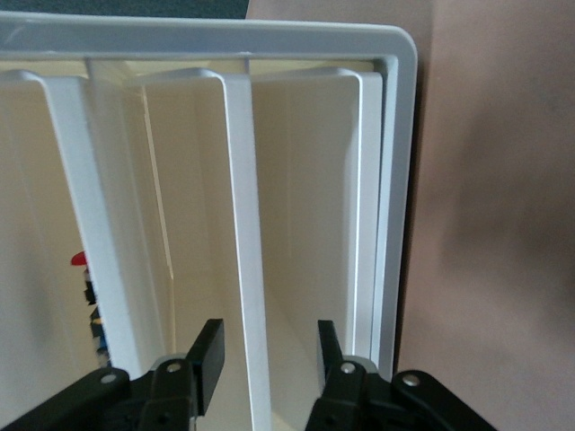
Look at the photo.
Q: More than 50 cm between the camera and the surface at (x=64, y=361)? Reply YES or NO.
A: NO.
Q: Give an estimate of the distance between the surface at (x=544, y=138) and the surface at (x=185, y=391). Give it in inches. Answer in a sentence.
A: The distance separating the surface at (x=544, y=138) and the surface at (x=185, y=391) is roughly 5.7 in.
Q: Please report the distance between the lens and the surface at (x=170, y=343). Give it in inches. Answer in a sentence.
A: The surface at (x=170, y=343) sits 10.9 in from the camera.
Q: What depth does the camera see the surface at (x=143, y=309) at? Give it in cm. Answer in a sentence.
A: The distance between the lens and the surface at (x=143, y=309) is 18.4 cm.
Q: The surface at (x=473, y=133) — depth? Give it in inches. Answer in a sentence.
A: From the viewpoint of this photo, the surface at (x=473, y=133) is 5.7 in away.
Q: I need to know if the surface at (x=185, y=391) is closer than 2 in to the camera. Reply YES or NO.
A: NO.
